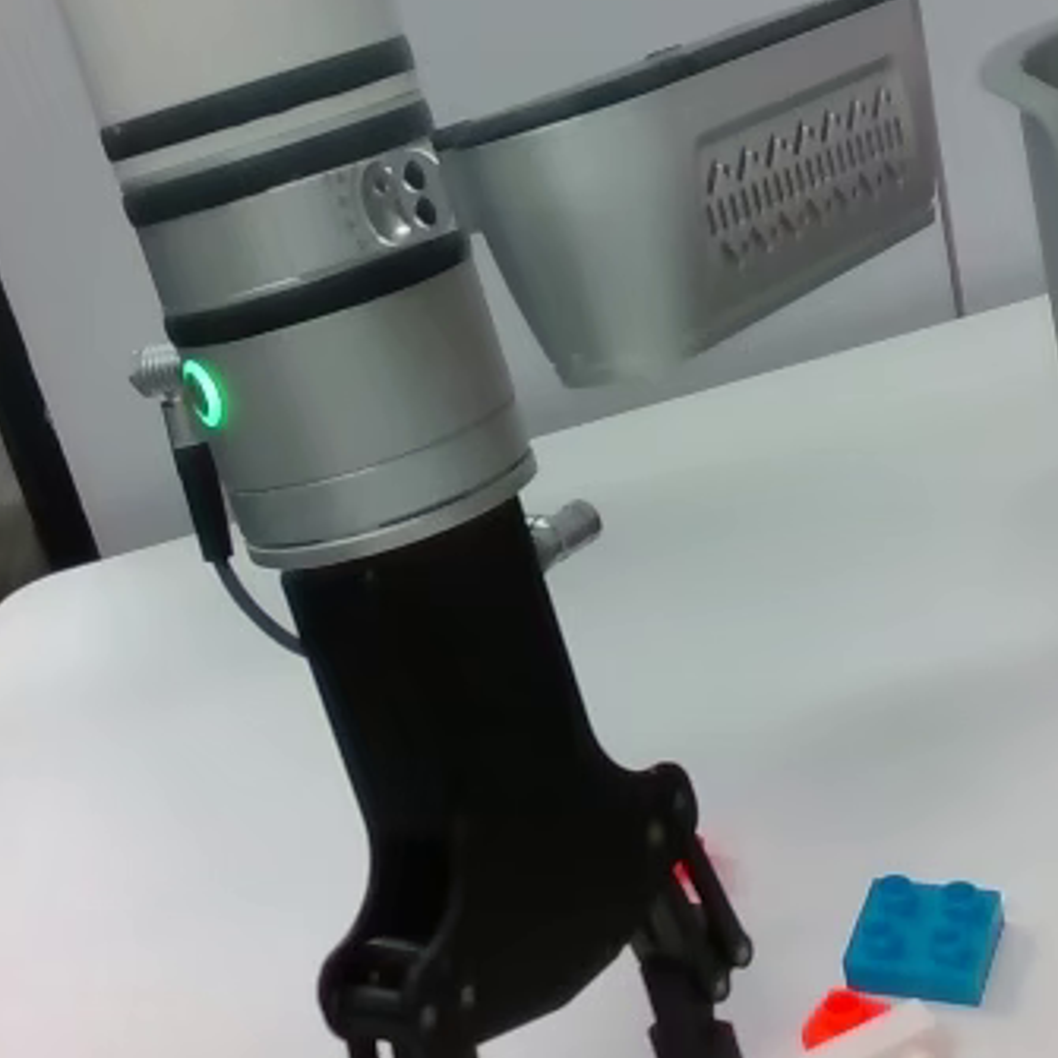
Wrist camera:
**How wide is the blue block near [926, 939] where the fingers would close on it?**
Approx. 3.2 centimeters.

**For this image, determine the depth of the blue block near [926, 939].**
Approx. 45.5 centimeters.

